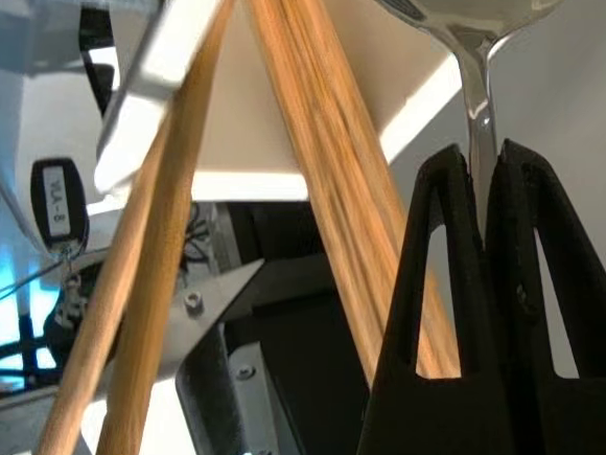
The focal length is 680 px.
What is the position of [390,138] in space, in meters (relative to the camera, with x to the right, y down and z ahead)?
(0.025, -0.025, 0.191)

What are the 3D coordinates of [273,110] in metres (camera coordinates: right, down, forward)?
(-0.008, -0.034, 0.198)

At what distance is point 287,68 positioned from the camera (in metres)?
0.191

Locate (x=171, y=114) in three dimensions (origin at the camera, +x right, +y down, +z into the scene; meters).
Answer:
(-0.027, -0.024, 0.151)

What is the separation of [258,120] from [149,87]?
0.051m

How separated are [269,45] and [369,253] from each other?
0.065 m

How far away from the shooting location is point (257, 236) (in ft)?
1.522

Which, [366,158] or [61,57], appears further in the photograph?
[61,57]

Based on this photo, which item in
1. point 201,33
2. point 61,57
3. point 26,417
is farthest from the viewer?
point 61,57

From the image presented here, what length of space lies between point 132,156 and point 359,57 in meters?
0.067

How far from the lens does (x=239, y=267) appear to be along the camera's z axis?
44.2 centimetres

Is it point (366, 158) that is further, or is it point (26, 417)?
point (26, 417)

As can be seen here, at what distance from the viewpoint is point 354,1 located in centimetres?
19.0

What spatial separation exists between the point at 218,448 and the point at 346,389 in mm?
121

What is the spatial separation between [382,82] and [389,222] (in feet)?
0.127

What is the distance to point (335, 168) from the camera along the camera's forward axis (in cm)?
19.2

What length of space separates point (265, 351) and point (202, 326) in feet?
0.140

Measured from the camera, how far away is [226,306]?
0.416 metres

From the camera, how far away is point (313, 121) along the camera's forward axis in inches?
7.51

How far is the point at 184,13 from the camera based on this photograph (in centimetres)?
13.1

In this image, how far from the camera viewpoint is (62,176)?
17.53 inches

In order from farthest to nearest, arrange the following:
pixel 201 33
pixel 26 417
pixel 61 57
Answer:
pixel 61 57, pixel 26 417, pixel 201 33
